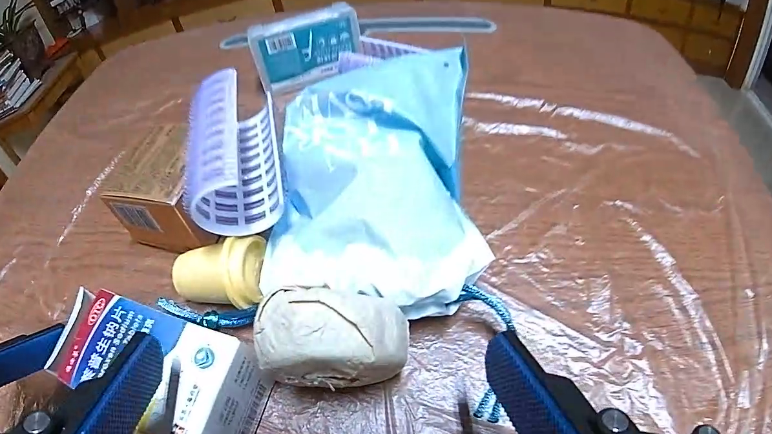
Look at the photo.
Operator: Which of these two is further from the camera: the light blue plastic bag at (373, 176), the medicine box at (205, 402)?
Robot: the light blue plastic bag
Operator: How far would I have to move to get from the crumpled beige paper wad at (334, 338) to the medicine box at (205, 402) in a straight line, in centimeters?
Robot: approximately 4.8 cm
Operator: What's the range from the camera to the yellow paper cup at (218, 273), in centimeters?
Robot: approximately 16.5 cm
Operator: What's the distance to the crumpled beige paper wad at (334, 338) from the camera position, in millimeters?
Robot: approximately 116 mm
